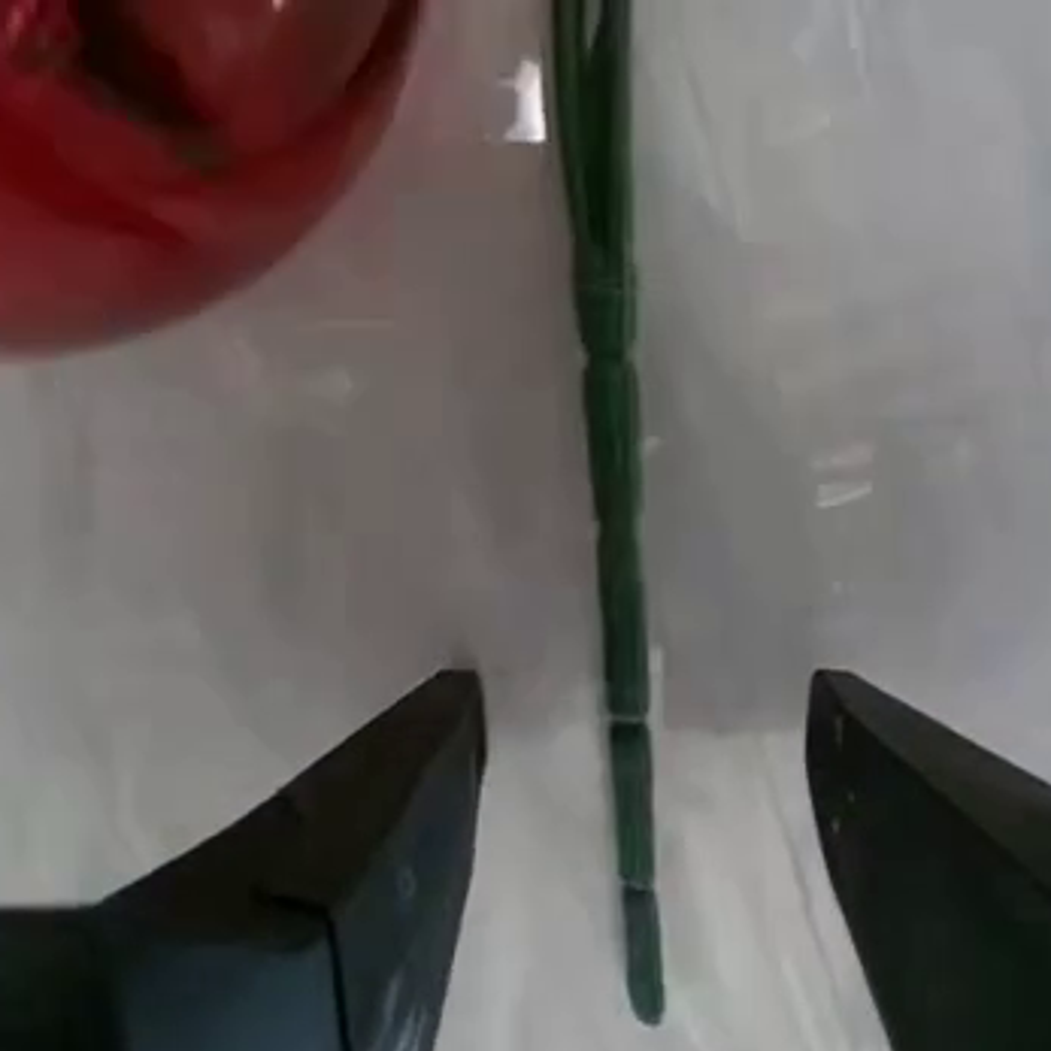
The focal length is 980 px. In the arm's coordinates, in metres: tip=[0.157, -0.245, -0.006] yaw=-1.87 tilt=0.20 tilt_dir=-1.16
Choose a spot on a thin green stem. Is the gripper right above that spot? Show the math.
Thin green stem: at (613, 455)
Spot straight below the gripper: (639, 704)
Gap right in the image ≈ -0.004 m
Gap up in the image ≈ 0.028 m
Image right, in the arm's axes = (cos(yaw), sin(yaw)) = (cos(-1.87), sin(-1.87)) = (-0.295, -0.956)
Image up, in the arm's axes = (-sin(yaw), cos(yaw)) = (0.956, -0.295)
Move = gap right × image right + gap up × image up = -0.004 × (-0.295, -0.956) + 0.028 × (0.956, -0.295) = (0.028, -0.004) m
Goal = tip + move = (0.157, -0.245) + (0.028, -0.004) = (0.185, -0.249) m
Length of the move = √(0.028² + (-0.004)²) = 0.028 m
Lined up (within 0.02 m)? 0.028 ≥ 0.02, so no
